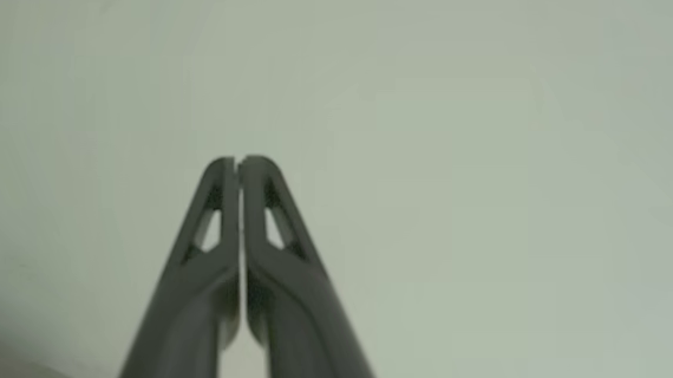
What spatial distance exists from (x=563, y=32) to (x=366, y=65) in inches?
7.74

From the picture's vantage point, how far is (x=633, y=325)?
88.3 cm

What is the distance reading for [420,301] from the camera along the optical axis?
32.38 inches

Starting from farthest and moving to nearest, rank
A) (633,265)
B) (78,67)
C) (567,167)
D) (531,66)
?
(633,265) > (567,167) > (531,66) > (78,67)

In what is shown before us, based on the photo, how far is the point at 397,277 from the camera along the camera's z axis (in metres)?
0.792

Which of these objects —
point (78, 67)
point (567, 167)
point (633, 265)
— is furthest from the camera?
point (633, 265)

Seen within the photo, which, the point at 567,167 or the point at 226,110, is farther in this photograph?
the point at 567,167

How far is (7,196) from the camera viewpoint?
64.2 cm

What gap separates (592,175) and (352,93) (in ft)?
0.990

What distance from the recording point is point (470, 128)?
0.668 metres

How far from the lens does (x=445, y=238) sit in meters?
0.760

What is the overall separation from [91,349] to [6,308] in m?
0.136

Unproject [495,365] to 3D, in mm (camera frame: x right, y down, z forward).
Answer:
(224, 253, 914)

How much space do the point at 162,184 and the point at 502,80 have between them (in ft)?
1.289

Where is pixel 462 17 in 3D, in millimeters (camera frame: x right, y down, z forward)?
(123, -171, 587)

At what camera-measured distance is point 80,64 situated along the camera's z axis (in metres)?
0.556

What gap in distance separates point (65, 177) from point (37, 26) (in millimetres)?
189

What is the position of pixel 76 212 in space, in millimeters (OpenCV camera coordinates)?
(-317, 31, 668)

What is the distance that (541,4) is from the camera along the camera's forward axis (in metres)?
0.589

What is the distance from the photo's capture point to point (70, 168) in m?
0.630

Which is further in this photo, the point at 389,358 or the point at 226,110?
the point at 389,358

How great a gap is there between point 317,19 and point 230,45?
91 millimetres

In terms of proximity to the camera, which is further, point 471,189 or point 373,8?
point 471,189
